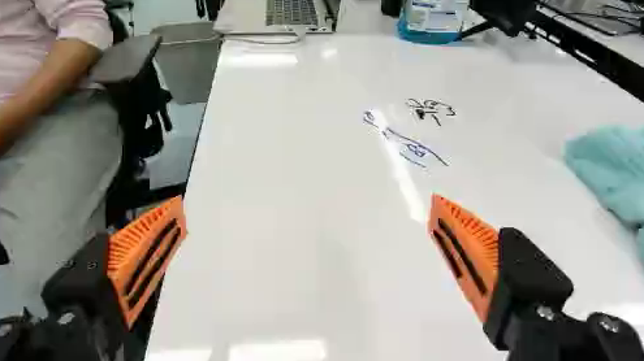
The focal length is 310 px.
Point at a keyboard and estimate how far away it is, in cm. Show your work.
Position in the image: (290, 7)
Edge pixels: (267, 5), (314, 5)
Apparent size = 314 − 267 = 47 px
Real size ≈ 9.9 cm
Depth = focal length × real size / apparent size = 310 × 9.9 / 47 = 65.3 cm
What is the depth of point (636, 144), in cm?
29.8
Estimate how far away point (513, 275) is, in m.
0.11
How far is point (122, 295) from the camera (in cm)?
12.2
